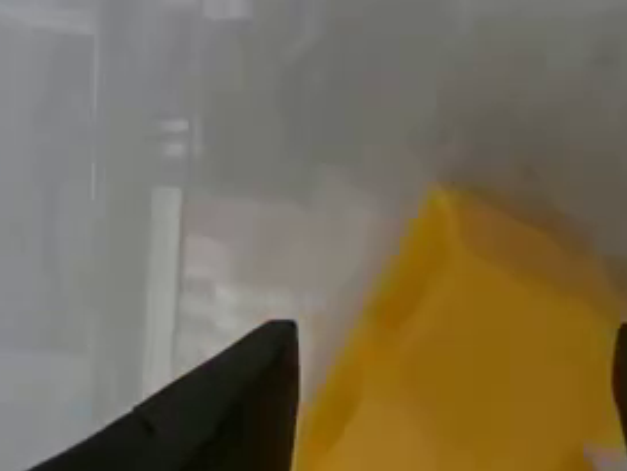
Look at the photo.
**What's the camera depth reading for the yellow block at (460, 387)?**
About 0.120 metres.

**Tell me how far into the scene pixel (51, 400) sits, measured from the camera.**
Its depth is about 0.168 metres.

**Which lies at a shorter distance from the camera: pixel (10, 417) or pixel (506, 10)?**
pixel (506, 10)

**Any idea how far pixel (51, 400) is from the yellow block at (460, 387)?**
They're about 0.095 metres apart.

